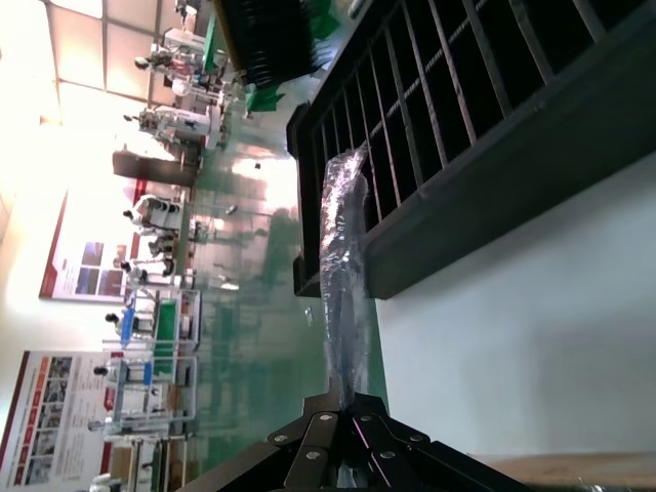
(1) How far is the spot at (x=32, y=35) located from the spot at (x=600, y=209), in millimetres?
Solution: 7944 millimetres
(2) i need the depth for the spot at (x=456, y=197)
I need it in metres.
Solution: 0.386 metres
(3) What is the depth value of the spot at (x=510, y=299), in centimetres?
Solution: 45.4 centimetres
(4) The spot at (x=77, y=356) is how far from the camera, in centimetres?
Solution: 654.3 centimetres
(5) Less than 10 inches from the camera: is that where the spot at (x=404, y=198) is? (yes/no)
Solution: no
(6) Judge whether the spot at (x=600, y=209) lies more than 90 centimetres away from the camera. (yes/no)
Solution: no
